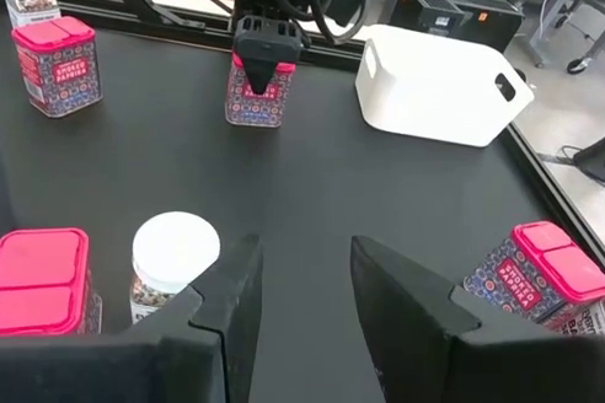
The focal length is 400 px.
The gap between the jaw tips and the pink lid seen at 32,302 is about 16 centimeters.
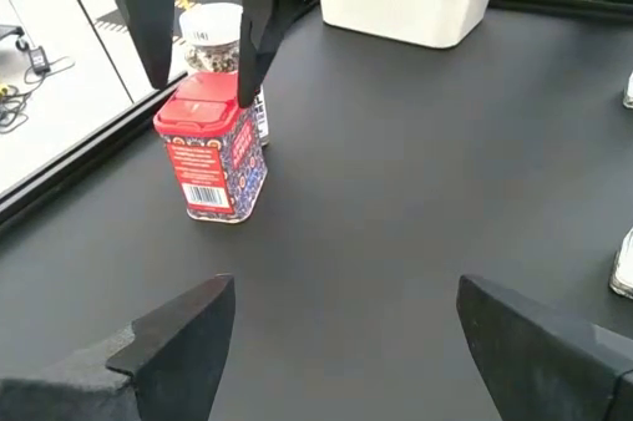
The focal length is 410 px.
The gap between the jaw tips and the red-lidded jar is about 16 centimeters.
